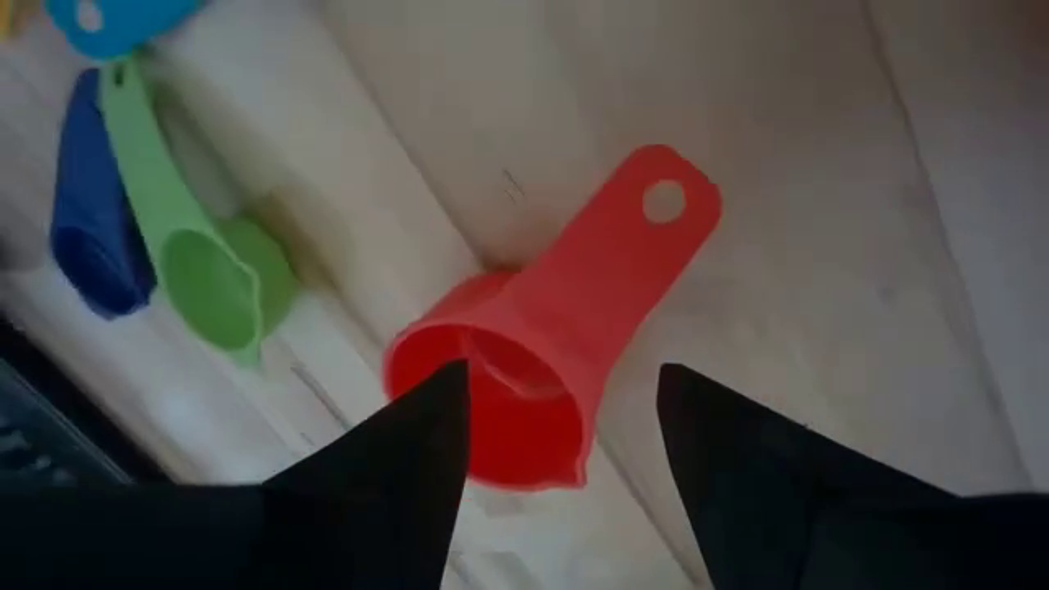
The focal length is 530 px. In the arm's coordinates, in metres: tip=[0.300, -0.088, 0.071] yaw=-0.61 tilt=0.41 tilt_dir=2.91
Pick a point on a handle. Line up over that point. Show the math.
Handle: pixel (584, 294)
Where the gripper would land: (614, 322)
Offset right in the image ~ -0.008 m
Offset up in the image ~ 0.006 m
Image right, in the arm's axes = (cos(yaw), sin(yaw)) = (cos(-0.61), sin(-0.61)) = (0.820, -0.573)
Image up, in the arm's axes = (-sin(yaw), cos(yaw)) = (0.573, 0.820)
Move = offset right * image right + offset up * image up = -0.008 * (0.820, -0.573) + 0.006 * (0.573, 0.820) = (-0.003, 0.010) m
Target = tip + move = (0.300, -0.088) + (-0.003, 0.010) = (0.297, -0.078) m
Length of the move = sqrt((-0.003)**2 + 0.010**2) = 0.010 m
Lined up before the move (within 0.02 m)? 0.010 < 0.02, so yes
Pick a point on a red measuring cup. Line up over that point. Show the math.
Red measuring cup: pixel (541, 322)
Where the gripper would land: (614, 322)
Offset right in the image ~ -0.017 m
Offset up in the image ~ 0.000 m
Image right, in the arm's axes = (cos(yaw), sin(yaw)) = (cos(-0.61), sin(-0.61)) = (0.820, -0.573)
Image up, in the arm's axes = (-sin(yaw), cos(yaw)) = (0.573, 0.820)
Move = offset right * image right + offset up * image up = -0.017 * (0.820, -0.573) + 0.000 * (0.573, 0.820) = (-0.014, 0.010) m
Target = tip + move = (0.300, -0.088) + (-0.014, 0.010) = (0.286, -0.078) m
Length of the move = sqrt((-0.014)**2 + 0.010**2) = 0.017 m
Lined up before the move (within 0.02 m)? 0.017 < 0.02, so yes
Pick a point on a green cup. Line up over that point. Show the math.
Green cup: pixel (220, 289)
Where the gripper would land: (614, 322)
Offset right in the image ~ -0.176 m
Offset up in the image ~ -0.035 m, ignoring height (the point only appears above the landing spot because of the viewpoint)
Image right, in the arm's axes = (cos(yaw), sin(yaw)) = (cos(-0.61), sin(-0.61)) = (0.820, -0.573)
Image up, in the arm's axes = (-sin(yaw), cos(yaw)) = (0.573, 0.820)
Move = offset right * image right + offset up * image up = -0.176 * (0.820, -0.573) + (-0.035) * (0.573, 0.820) = (-0.164, 0.072) m
Target = tip + move = (0.300, -0.088) + (-0.164, 0.072) = (0.136, -0.016) m
Length of the move = sqrt((-0.164)**2 + 0.072**2) = 0.179 m
Lined up before the move (within 0.02 m)? 0.179 >= 0.02, so no
